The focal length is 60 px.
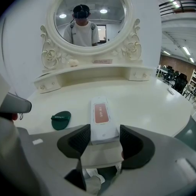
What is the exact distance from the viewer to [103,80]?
12.16 inches

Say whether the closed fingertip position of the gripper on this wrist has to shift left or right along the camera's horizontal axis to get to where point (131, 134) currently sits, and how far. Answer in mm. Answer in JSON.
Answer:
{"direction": "right", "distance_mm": 31}

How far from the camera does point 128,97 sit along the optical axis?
7.00 inches

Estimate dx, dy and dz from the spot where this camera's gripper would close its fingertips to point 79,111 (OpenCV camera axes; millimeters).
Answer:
(-60, -14, 48)

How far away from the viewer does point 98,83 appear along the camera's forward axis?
11.29 inches

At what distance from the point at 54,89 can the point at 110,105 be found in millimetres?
304

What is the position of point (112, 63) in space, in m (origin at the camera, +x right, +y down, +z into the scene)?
(0.066, -0.169, 0.249)

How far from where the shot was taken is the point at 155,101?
142 mm

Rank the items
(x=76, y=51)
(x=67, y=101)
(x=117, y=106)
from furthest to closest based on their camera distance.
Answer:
(x=76, y=51) > (x=67, y=101) > (x=117, y=106)

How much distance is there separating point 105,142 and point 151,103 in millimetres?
177

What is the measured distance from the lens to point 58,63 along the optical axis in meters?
0.299

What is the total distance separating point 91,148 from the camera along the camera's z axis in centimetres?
8.4

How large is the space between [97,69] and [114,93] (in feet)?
0.723

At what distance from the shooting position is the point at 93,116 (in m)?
0.124

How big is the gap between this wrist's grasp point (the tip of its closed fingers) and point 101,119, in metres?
0.009

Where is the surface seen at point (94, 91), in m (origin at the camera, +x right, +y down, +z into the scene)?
(-0.016, -0.027, 0.231)

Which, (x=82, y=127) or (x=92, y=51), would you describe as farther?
(x=92, y=51)

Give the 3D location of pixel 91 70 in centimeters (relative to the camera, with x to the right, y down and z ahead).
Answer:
(-4.2, -17.1, 34.3)

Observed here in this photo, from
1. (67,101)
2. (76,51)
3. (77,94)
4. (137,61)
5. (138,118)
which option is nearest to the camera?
(138,118)

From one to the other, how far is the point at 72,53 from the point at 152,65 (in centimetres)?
66.0

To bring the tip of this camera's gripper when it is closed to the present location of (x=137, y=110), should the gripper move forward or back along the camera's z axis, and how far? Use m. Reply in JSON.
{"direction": "forward", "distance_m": 0.022}

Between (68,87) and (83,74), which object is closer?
(68,87)

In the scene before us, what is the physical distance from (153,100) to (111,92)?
0.162 metres

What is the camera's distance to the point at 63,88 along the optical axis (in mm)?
288

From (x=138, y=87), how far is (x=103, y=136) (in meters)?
0.254

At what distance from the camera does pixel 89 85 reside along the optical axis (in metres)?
0.280

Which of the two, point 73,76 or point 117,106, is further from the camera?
point 73,76
